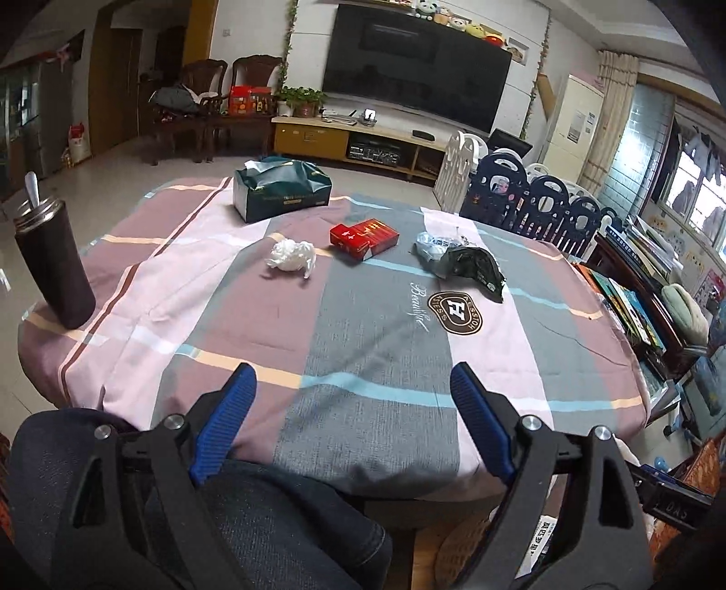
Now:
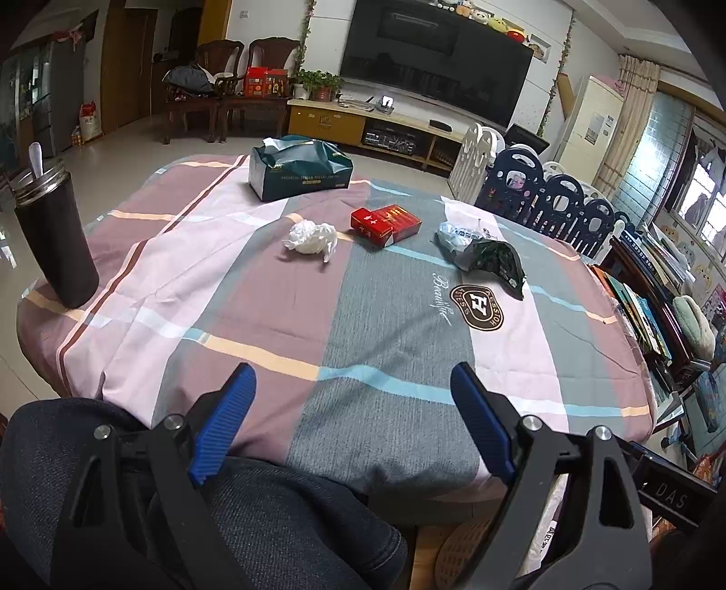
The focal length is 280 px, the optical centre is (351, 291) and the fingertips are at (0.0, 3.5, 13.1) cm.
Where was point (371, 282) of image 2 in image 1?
[350, 294]
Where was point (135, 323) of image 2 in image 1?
[131, 340]
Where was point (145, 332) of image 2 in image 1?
[140, 348]
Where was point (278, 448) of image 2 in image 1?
[264, 450]
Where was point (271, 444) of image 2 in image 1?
[258, 447]
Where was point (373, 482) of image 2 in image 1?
[356, 481]
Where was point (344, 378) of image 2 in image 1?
[324, 385]
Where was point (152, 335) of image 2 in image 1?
[147, 351]
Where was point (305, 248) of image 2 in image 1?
[286, 266]
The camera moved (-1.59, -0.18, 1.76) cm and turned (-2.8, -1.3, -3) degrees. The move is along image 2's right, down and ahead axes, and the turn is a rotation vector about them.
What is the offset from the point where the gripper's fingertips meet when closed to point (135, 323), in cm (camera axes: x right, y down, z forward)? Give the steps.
In image 1: (131, 340)
Lens distortion: too large to triangulate
Depth by eye ≈ 19.0 cm
Right of the camera ≈ -18.9 cm
Down from the camera ≈ 2.8 cm
Offset = (right, down, depth) − fingertips = (-18.9, 2.8, 19.0) − (0.0, 3.5, 13.1) = (-18.9, -0.7, 5.9) cm
Between the fingers? no
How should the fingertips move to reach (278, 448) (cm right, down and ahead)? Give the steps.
In image 1: (264, 450)
Lens distortion: too large to triangulate
Depth by eye ≈ 16.8 cm
Right of the camera ≈ -5.1 cm
Down from the camera ≈ 10.9 cm
Offset = (right, down, depth) − fingertips = (-5.1, 10.9, 16.8) − (0.0, 3.5, 13.1) = (-5.1, 7.4, 3.7) cm
Between the fingers? no
